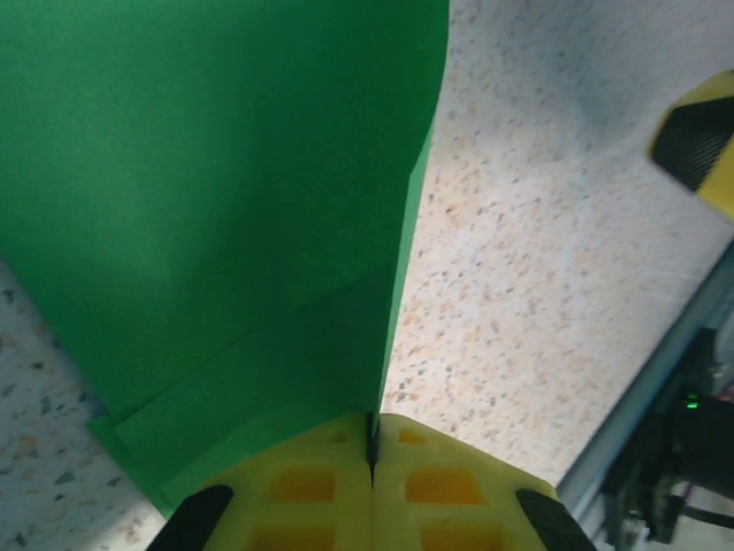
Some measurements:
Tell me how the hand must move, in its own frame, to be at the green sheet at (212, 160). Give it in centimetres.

left: 3.2 cm, up: 5.3 cm and forward: 2.1 cm

